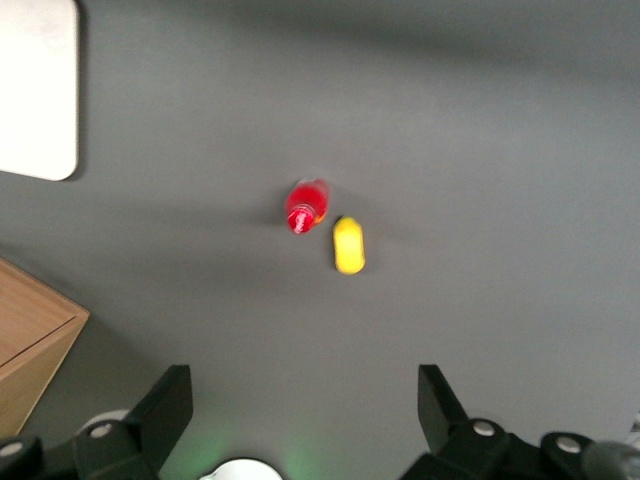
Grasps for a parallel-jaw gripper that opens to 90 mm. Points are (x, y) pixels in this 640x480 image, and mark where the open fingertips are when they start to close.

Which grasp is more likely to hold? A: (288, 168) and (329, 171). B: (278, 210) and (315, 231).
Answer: B

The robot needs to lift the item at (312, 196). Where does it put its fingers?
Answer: [[276, 196], [330, 221]]

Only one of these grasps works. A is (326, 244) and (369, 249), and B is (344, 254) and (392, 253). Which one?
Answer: A

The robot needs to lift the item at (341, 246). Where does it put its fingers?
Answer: [[328, 244], [368, 241]]

